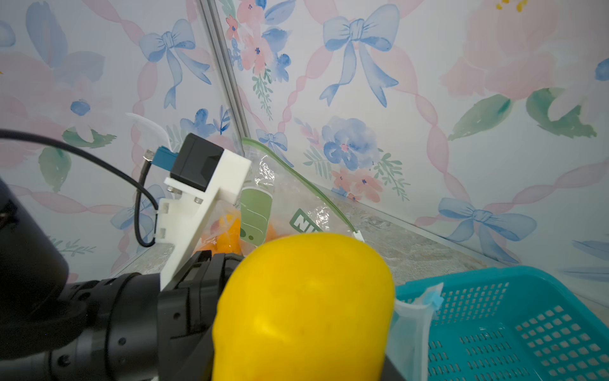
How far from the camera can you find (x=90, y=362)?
112 millimetres

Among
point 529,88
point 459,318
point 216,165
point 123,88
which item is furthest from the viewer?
point 123,88

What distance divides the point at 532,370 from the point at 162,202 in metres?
0.55

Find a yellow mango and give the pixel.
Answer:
(303,303)

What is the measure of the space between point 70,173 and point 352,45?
63.4 centimetres

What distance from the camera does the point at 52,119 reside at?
0.41m

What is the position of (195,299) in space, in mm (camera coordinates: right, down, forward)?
(-49, 52, 110)

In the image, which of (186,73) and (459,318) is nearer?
(459,318)

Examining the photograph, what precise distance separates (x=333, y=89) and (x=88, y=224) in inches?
25.77

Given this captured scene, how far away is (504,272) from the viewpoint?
329mm

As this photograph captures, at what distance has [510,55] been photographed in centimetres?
29.5

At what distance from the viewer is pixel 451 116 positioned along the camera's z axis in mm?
374

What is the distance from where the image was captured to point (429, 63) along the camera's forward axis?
35.4 cm

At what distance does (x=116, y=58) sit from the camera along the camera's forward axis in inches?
17.98

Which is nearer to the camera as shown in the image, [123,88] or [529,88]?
[529,88]

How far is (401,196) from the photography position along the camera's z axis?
52.3 cm

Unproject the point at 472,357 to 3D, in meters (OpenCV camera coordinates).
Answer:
(0.293, 0.251, 0.343)

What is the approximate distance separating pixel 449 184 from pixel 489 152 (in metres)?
0.09
